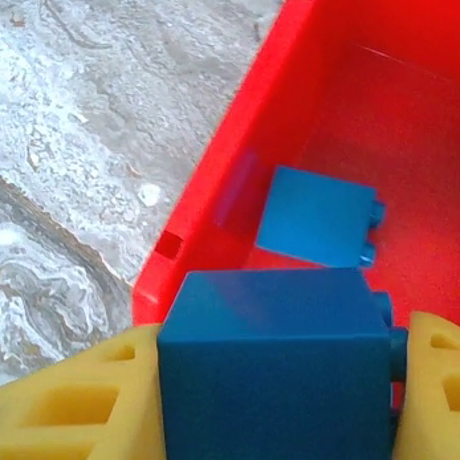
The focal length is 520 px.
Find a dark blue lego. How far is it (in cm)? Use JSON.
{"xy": [279, 361], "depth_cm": 7.7}
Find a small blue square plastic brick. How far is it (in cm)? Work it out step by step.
Location: (320, 216)
Edge pixels: (266, 206), (367, 231)
Size in the image = sqrt((367 - 266)^2 + (231 - 206)^2) = 104 px
True size ≈ 3.8 cm
Distance = focal length * true size / size in the image = 520 * 3.8 / 104 = 19.0 cm
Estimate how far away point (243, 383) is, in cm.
7.7
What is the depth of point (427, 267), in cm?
20.9
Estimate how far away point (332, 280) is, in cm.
9.5
